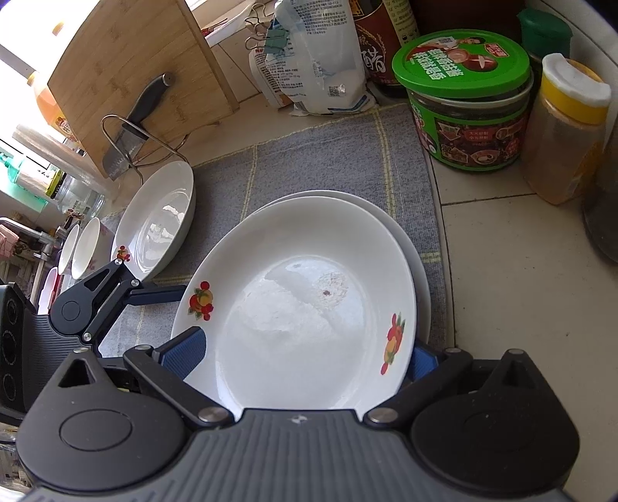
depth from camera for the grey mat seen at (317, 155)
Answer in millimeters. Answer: 268
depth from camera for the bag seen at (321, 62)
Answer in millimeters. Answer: 217
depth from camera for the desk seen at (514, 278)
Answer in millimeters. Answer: 148
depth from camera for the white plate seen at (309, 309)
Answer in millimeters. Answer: 178
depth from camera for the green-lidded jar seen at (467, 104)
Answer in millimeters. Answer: 129
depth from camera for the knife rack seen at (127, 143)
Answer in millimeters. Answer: 354
